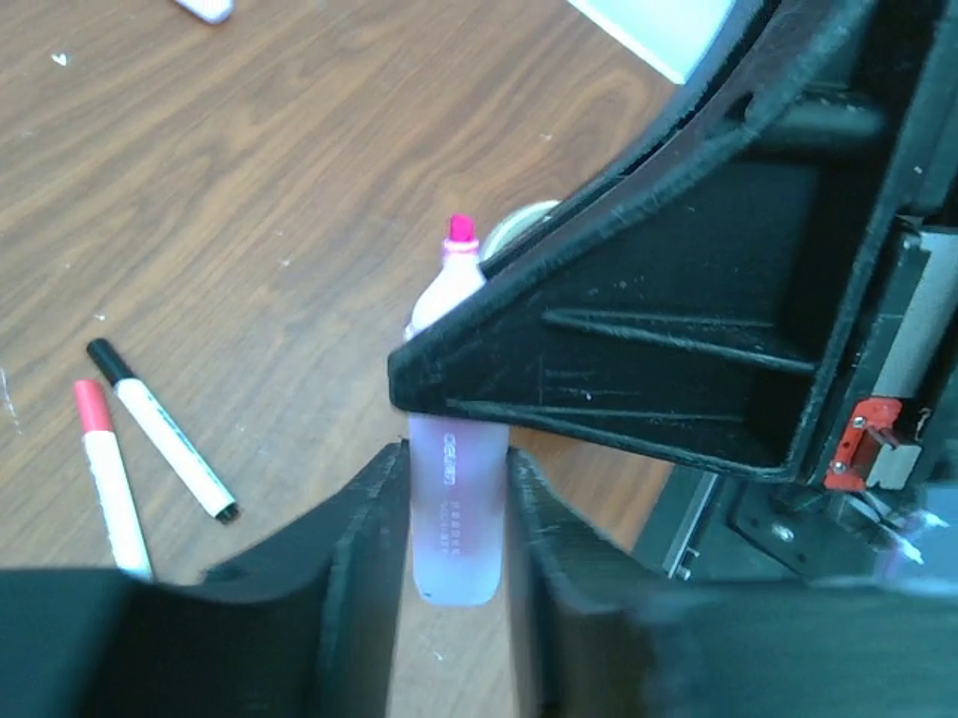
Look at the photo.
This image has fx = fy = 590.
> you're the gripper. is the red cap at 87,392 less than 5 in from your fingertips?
No.
